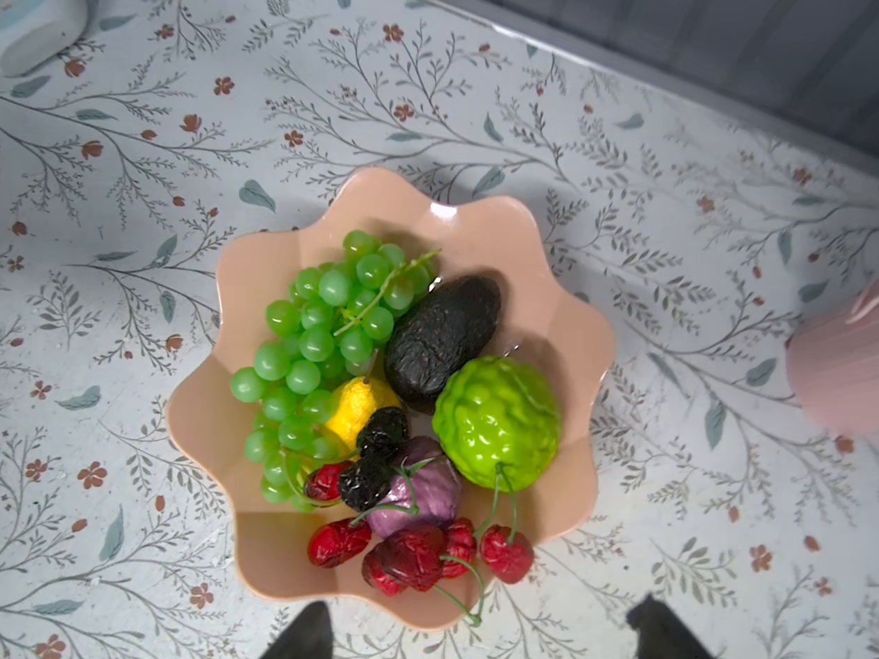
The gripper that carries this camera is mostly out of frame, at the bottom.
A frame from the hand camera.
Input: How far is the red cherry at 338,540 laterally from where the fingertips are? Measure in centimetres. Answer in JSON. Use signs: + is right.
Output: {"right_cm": -7.8}
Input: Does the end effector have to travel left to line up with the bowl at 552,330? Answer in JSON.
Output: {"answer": false}
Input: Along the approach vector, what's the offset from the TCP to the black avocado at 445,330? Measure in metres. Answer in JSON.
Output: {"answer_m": 0.202}
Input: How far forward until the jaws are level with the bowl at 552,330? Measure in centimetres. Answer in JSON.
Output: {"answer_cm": 21.9}
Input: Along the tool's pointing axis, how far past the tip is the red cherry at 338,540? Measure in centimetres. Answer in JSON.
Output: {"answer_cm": 12.2}
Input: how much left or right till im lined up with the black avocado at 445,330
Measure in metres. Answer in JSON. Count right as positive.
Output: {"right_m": -0.024}
